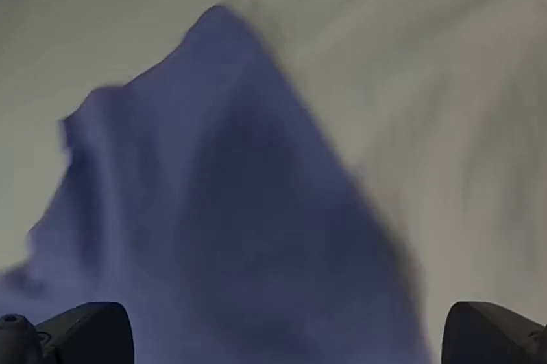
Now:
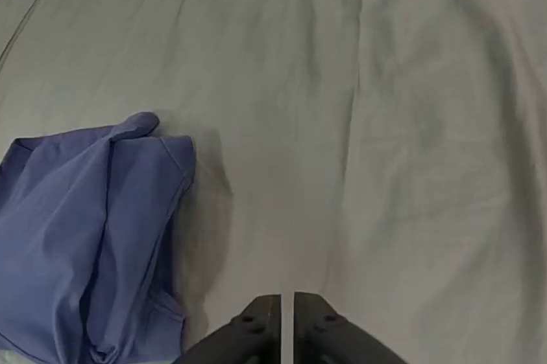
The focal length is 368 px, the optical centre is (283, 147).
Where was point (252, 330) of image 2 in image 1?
on the gripper
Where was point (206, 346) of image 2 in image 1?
on the gripper
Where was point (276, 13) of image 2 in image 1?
out of view
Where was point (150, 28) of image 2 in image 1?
out of view
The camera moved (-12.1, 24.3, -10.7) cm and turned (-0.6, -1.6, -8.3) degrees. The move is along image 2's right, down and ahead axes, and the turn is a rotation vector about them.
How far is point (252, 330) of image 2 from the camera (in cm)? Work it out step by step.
In image 1: it moves with the camera, so can't triangulate
Depth by eye ≈ 8.6 cm
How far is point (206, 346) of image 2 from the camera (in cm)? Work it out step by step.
In image 1: it moves with the camera, so can't triangulate
Depth by eye ≈ 7.8 cm
